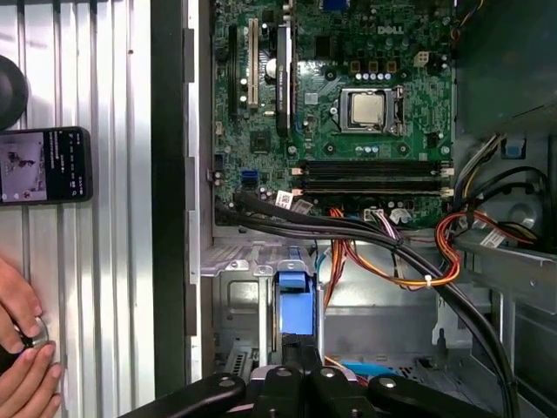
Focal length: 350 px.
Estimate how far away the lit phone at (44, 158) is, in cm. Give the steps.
True size: about 7.9 cm
Edge pixels: (43, 128), (47, 203)
Size in the image = sqrt((47 - 43)^2 + (203 - 128)^2) = 75 px
Distance from the camera = focal length * true size / size in the image = 350 * 7.9 / 75 = 36.9 cm
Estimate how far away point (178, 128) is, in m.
0.20
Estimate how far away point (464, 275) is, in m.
0.32
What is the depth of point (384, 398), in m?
0.10
